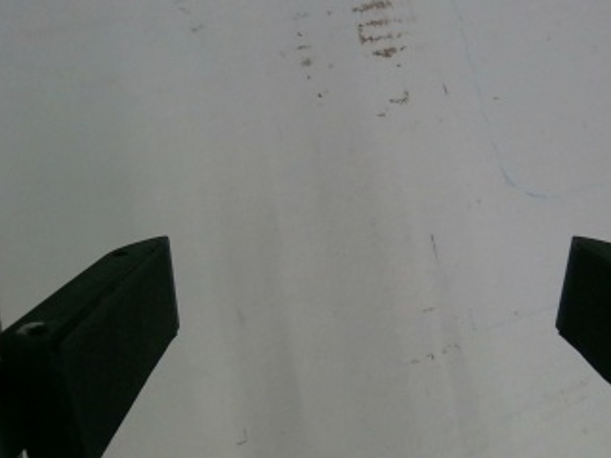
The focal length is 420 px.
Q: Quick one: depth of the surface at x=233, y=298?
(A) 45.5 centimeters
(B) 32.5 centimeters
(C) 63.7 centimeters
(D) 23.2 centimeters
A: (D) 23.2 centimeters
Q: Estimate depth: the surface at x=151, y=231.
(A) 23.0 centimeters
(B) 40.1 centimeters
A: (A) 23.0 centimeters
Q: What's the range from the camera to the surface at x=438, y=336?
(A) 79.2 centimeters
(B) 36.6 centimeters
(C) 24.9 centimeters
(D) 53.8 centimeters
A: (C) 24.9 centimeters
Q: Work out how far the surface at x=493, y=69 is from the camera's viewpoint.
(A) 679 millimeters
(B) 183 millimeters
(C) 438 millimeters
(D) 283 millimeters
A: (D) 283 millimeters
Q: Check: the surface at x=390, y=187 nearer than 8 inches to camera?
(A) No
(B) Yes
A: (A) No
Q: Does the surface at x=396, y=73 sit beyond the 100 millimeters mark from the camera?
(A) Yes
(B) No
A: (A) Yes
